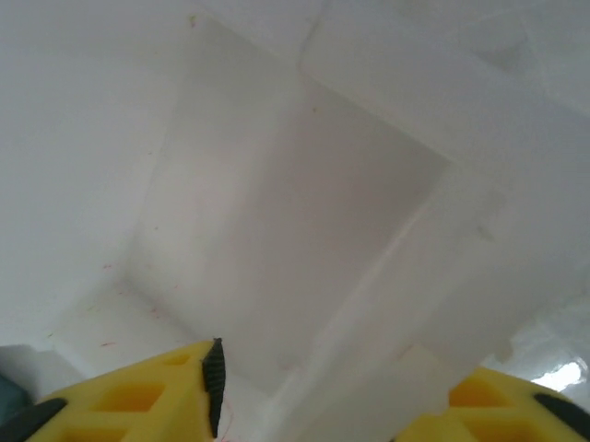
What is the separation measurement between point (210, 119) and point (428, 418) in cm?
12.3

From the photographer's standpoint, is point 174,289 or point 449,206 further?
point 174,289

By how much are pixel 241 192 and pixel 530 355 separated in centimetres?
11.8

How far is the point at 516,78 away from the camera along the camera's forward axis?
0.099m

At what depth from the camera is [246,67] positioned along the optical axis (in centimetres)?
12.9

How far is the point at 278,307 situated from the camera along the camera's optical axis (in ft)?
0.511

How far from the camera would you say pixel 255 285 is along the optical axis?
0.157m

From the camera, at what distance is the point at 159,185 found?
0.529 feet

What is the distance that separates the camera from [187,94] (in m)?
0.142

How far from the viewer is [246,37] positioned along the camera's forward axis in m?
0.125

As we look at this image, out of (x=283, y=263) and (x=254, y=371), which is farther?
(x=254, y=371)

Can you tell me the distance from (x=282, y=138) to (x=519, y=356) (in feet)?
0.365

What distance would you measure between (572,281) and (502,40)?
74 mm

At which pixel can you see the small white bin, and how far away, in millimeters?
[277, 230], 144 millimeters

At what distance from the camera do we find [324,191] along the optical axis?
0.132 metres

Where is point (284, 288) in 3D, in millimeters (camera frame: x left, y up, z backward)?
(3, -28, -152)

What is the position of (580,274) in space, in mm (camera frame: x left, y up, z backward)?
(-87, -16, -107)

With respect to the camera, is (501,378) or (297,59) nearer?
(501,378)
